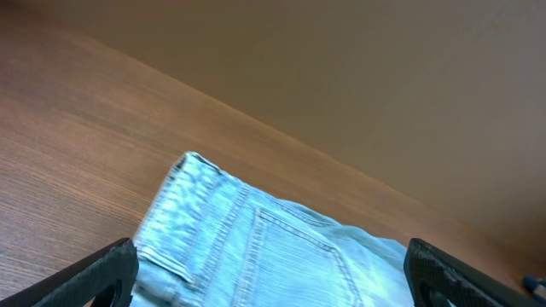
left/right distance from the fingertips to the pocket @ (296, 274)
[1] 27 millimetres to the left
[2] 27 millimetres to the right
[2] 27 millimetres to the right
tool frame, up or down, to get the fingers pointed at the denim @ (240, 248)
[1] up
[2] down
[2] down
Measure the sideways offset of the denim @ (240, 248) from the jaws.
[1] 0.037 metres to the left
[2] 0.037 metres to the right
[1] 0.037 metres to the left
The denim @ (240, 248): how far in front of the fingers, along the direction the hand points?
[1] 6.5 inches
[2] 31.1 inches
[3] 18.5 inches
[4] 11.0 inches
[1] 6.5 inches
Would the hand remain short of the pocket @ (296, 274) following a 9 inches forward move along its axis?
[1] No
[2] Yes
[1] No
